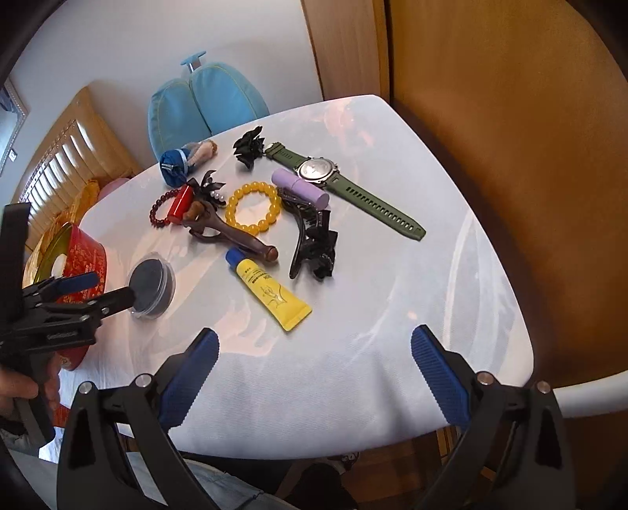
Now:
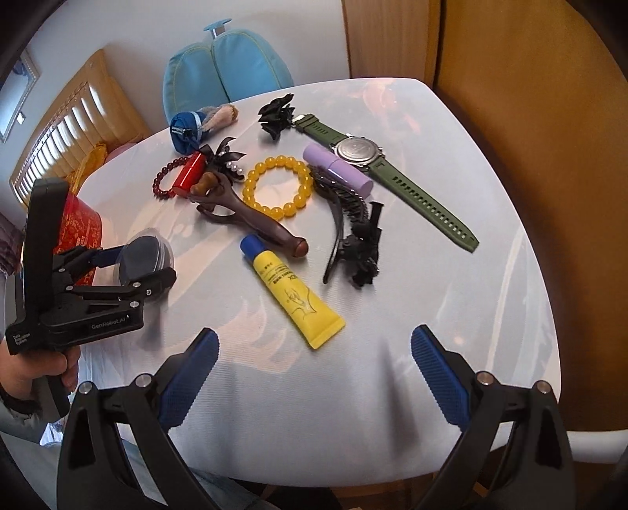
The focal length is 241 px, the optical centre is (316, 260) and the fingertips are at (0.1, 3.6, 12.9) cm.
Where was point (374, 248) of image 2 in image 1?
[328, 246]
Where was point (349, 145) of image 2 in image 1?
[309, 166]
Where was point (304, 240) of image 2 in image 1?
[273, 247]
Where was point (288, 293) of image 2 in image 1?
[264, 289]
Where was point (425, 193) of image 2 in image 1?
[375, 198]
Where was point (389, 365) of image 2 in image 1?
[352, 341]
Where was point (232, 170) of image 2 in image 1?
[215, 198]
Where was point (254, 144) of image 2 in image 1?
[233, 173]
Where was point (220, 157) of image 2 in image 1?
[205, 188]
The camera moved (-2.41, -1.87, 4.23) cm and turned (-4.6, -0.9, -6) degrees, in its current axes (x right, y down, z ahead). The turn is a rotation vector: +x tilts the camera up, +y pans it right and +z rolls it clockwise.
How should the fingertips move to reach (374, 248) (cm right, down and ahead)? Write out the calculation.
Same point in image 1: (328, 246)
Lens distortion: small
With the camera's turn undone = (328, 246) rotated by (4.6, 0.9, 6) degrees = (334, 228)
Disparity in x = 334 − 374 = -40 px
Pixels from centre = 334 − 316 = 18 px
Depth = (focal length × move right − pixels from centre × move ahead) ÷ disparity = (241 × (-2.41) − 18 × 4.23) ÷ (-40) = (-580.81 − 76.14) ÷ (-40) = -656.95 ÷ (-40) = 16.4 cm
Right of the camera = (x − centre x) × depth ÷ focal length = (374 − 316) × 16.4 ÷ 241 = 3.9 cm
Down from the camera = (y − centre y) × depth ÷ focal length = (248 − 260) × 16.4 ÷ 241 = -0.8 cm
From the fingertips = (right, down, depth) − fingertips = (3.9, -0.8, 16.4) − (0.1, 3.6, 12.9) = (3.8, -4.4, 3.5) cm
Would the fingertips close on that exact spot? no
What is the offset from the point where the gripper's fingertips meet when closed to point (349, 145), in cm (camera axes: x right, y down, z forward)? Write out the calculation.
Same point in image 1: (309, 166)
Lens distortion: too large to triangulate
Depth ≈ 21.9 cm
Right of the camera ≈ 3.2 cm
Down from the camera ≈ -11.5 cm
From the fingertips = (right, down, depth) − fingertips = (3.2, -11.5, 21.9) − (0.1, 3.6, 12.9) = (3.1, -15.1, 9.0) cm
Would the fingertips close on that exact spot? no
